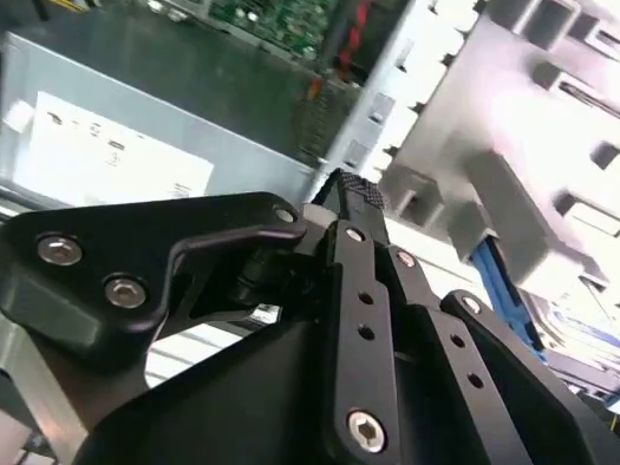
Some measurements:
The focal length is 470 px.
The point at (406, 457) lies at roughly 70 millimeters from the camera.
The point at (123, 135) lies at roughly 209 millimeters from the camera.
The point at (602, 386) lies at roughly 282 millimeters from the camera.
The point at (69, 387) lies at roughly 65 millimeters from the camera.
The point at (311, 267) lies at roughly 111 millimeters from the camera.
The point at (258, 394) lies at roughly 71 millimeters from the camera.
